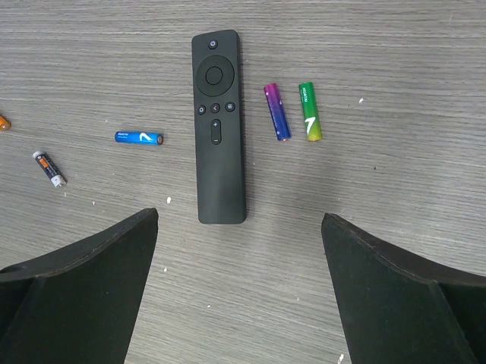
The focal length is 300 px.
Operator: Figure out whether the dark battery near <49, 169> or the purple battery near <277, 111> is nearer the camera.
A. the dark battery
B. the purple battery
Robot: B
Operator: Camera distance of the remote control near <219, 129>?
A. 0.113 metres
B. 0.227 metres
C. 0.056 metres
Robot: B
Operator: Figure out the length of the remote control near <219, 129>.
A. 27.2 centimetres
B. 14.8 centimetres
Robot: B
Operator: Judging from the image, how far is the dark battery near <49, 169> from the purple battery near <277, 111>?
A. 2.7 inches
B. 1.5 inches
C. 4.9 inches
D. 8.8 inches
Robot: D
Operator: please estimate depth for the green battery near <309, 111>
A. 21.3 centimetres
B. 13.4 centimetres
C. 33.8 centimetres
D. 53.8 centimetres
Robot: A
